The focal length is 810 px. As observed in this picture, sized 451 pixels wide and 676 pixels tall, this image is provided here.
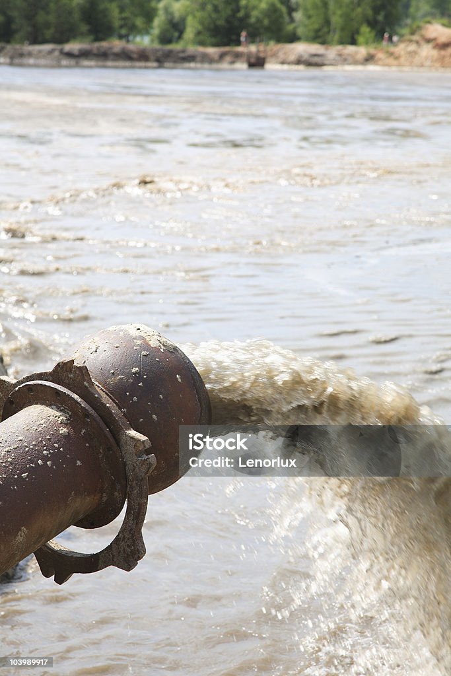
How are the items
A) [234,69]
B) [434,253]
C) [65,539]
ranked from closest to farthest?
[65,539], [434,253], [234,69]

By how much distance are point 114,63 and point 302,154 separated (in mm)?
53010

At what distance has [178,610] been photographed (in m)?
2.64

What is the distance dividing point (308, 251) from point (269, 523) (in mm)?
3769

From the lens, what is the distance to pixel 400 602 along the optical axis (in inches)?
102

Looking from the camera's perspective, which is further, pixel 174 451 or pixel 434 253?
pixel 434 253

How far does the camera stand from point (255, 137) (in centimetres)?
1420

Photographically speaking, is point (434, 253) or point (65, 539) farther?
point (434, 253)

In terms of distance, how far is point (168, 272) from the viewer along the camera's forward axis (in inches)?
237

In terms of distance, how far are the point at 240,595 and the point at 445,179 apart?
7.96 m

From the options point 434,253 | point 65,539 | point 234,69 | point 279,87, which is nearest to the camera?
point 65,539

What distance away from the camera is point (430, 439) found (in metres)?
2.52

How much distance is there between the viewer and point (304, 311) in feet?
16.9

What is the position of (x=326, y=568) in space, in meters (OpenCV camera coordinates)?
(0.35, 0.81, 2.85)

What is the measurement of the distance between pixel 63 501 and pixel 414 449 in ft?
3.82

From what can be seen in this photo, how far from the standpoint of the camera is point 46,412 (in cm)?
190

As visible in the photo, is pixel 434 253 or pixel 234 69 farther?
pixel 234 69

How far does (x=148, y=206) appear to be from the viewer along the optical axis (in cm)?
824

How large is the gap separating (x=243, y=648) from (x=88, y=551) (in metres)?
0.73

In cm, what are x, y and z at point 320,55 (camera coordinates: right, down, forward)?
(764, -2268, 6525)

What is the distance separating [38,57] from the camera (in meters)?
61.3

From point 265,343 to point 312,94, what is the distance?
26134 millimetres

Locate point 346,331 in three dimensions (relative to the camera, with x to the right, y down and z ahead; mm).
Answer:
(725, -41, 4844)
